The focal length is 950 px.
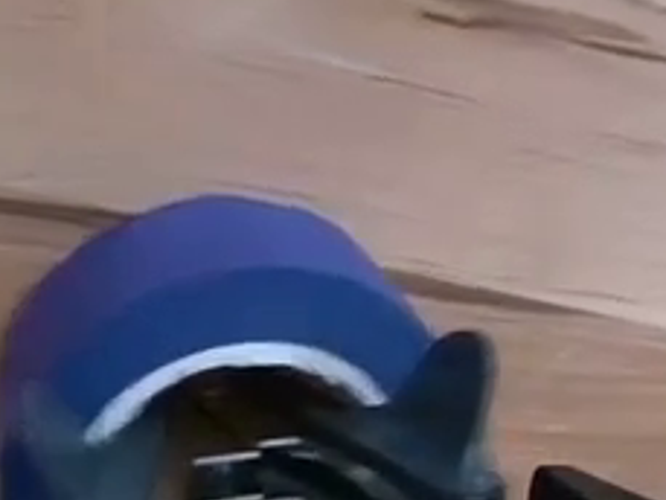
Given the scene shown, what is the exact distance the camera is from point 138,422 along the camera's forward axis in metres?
0.113

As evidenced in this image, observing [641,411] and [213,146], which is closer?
[213,146]

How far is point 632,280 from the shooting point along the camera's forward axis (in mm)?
151

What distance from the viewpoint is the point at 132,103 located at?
11.8 centimetres

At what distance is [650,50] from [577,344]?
0.044 metres

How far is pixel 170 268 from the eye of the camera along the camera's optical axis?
11.2 cm

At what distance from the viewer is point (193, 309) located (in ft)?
0.370

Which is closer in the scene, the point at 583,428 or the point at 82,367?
the point at 82,367

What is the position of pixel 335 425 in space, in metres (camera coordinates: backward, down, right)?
(-0.122, 0.023, 0.000)

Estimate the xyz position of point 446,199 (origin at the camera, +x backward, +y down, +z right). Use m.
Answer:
(-0.136, -0.007, 0.015)

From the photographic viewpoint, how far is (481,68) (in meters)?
0.130

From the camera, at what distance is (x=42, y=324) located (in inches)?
4.53

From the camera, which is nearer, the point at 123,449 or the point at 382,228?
the point at 123,449

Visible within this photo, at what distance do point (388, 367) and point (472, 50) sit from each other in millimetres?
42

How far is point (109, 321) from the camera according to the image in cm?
10.9

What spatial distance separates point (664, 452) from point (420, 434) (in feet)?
0.208

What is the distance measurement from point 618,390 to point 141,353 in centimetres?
8.4

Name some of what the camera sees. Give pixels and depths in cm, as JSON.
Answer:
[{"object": "blue tape", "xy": [210, 414], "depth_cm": 12.0}]
